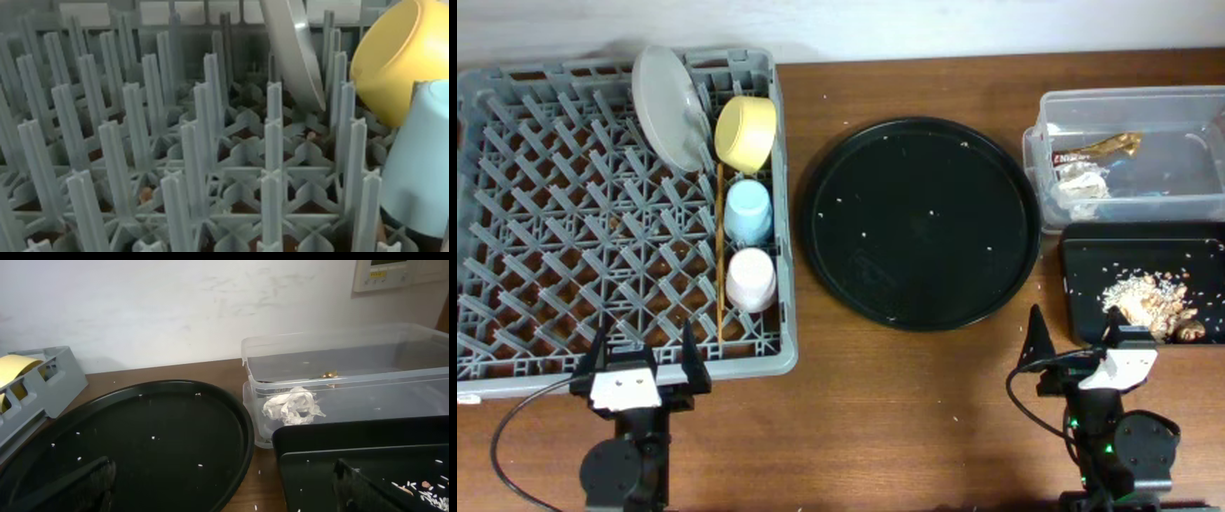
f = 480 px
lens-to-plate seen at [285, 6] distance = 335 mm
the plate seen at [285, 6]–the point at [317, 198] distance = 143 mm
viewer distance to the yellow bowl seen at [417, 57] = 351 mm
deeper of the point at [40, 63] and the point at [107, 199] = The point at [40, 63]
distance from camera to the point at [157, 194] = 366 mm
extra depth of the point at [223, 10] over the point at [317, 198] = 197 mm
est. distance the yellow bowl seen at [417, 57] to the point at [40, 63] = 406 mm
